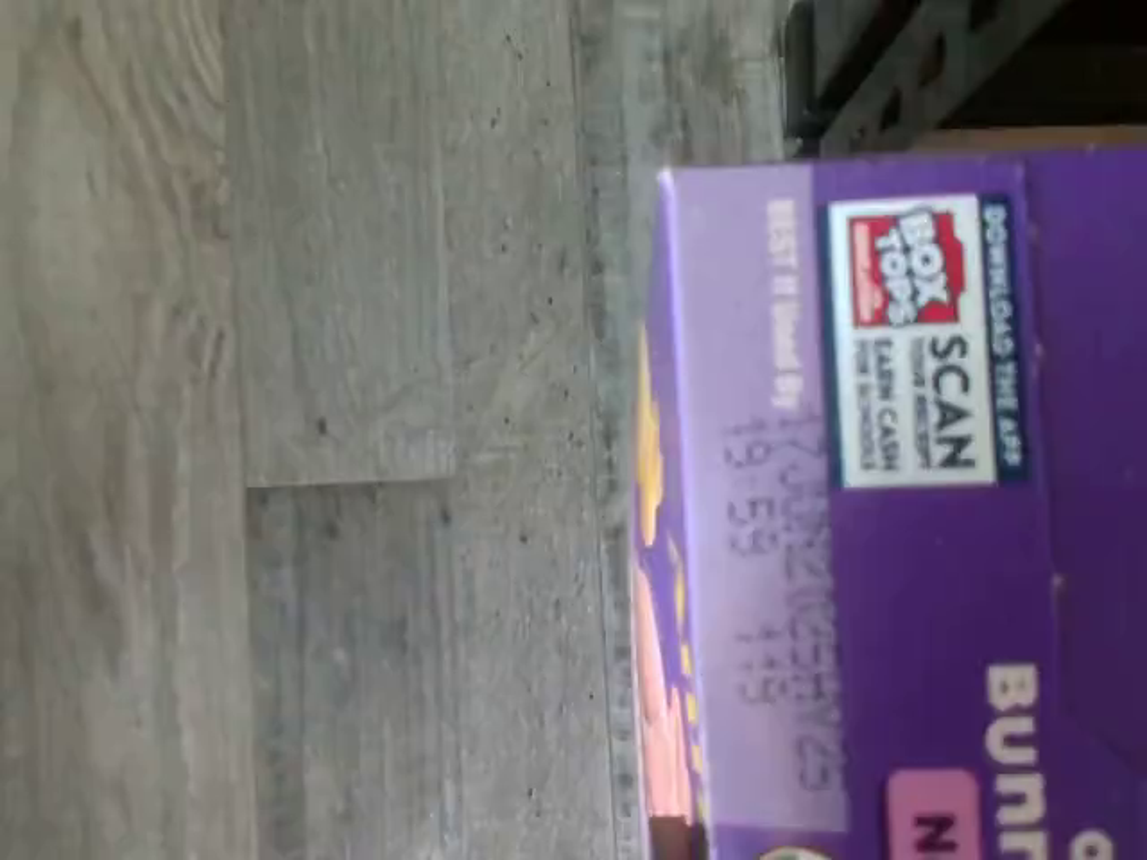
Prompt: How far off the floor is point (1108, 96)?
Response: 11.9 cm.

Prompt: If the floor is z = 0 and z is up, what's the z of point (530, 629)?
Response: 0.0 cm.

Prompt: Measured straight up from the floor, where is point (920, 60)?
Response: 15.6 cm.

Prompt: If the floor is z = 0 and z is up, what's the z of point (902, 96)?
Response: 14.0 cm.

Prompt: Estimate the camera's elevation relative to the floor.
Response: 44.1 cm.

